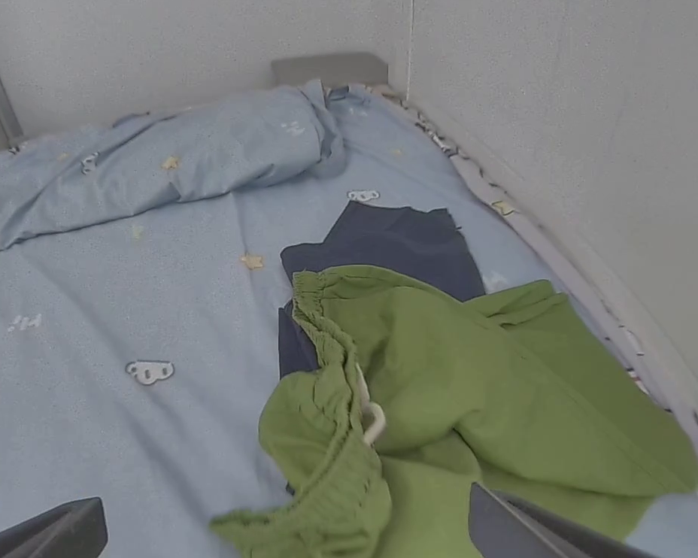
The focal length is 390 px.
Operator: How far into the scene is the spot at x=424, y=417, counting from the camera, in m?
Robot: About 0.28 m
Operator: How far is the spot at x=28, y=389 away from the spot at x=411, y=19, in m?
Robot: About 1.08 m
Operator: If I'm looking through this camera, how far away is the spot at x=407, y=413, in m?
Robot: About 0.28 m
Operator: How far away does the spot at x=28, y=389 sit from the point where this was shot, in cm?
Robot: About 34 cm
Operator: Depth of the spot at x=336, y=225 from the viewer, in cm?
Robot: About 57 cm
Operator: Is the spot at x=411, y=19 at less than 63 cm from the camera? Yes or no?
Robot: No
